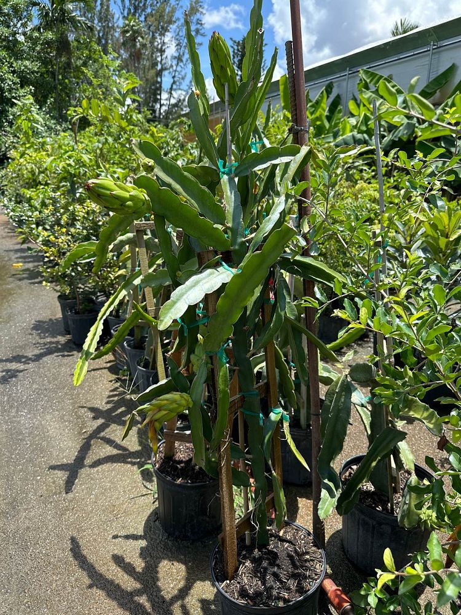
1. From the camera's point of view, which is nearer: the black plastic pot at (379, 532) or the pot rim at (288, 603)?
the pot rim
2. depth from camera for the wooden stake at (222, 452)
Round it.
1.5 m
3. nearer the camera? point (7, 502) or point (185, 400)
point (185, 400)
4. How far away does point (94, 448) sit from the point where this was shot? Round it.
2.5 m
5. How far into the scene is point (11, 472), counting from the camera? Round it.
2.3 m
